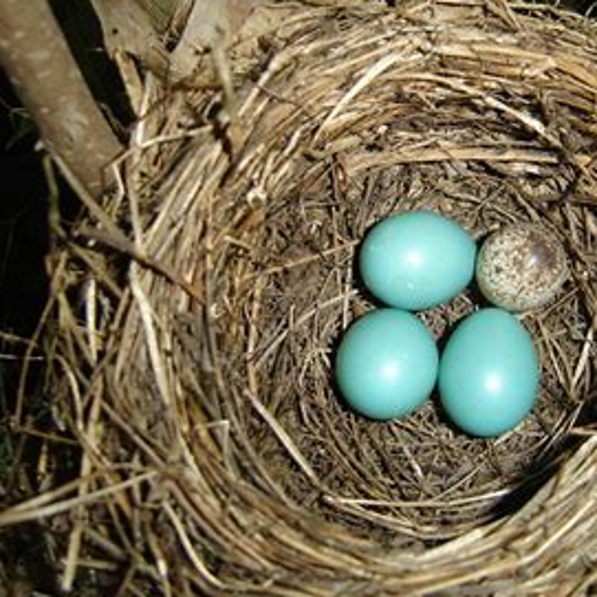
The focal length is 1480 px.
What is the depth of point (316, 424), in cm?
30.8
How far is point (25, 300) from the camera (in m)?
0.364
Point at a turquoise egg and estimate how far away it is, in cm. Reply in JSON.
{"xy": [487, 373], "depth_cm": 29.7}
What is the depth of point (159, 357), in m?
0.254
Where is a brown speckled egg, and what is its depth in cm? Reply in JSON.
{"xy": [520, 267], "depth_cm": 30.2}
